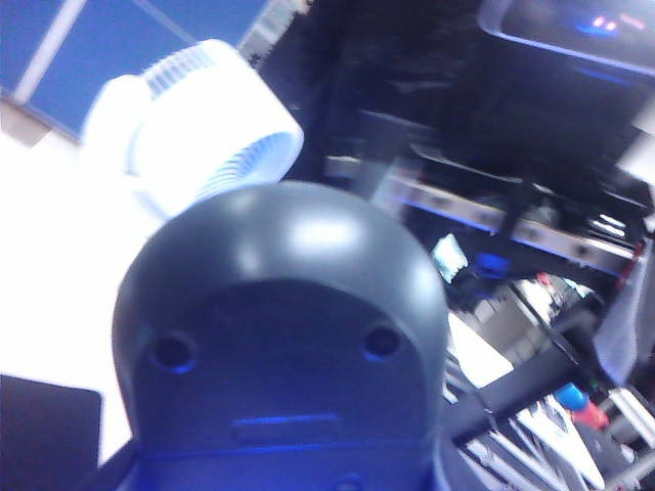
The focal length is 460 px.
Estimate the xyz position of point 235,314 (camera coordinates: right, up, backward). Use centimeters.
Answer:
(-1.5, -1.0, -6.9)

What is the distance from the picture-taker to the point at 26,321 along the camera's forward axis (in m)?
0.47

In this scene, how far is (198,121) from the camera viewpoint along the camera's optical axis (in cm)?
47.1

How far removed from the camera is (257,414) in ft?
0.25

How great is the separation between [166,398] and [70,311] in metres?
0.51

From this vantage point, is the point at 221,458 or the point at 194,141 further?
the point at 194,141

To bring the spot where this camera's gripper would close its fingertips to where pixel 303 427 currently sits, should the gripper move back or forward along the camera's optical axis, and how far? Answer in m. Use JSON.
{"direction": "back", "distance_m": 0.018}

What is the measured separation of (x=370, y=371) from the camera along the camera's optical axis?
0.240ft

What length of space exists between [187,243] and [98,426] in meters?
0.45

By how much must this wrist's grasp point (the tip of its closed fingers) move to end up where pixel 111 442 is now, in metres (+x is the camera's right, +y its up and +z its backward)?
(-0.199, -0.143, -0.337)

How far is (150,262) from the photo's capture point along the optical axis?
2.82 inches

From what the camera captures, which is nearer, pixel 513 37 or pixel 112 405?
pixel 513 37

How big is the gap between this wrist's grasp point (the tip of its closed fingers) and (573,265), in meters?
0.17

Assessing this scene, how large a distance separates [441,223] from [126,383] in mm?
183

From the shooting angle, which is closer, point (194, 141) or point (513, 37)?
point (513, 37)

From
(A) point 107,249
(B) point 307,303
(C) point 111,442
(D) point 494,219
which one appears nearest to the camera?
(B) point 307,303

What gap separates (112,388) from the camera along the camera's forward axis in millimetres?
477

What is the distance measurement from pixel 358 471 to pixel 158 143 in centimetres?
46.6

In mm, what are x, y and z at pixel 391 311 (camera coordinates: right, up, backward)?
(8, -10, -70)

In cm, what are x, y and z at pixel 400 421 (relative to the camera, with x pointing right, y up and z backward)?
(1.1, -2.9, -7.7)

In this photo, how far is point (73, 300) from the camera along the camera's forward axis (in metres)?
0.53

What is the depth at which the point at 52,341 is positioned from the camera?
47.1 cm

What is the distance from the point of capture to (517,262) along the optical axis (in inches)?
8.67

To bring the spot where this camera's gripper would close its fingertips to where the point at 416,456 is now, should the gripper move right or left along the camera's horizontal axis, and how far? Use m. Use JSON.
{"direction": "right", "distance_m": 0.023}

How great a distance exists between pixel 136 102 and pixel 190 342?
46.5 centimetres

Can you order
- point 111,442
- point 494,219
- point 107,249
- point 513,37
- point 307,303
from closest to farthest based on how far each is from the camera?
point 307,303
point 513,37
point 494,219
point 111,442
point 107,249

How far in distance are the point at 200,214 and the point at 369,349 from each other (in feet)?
0.11
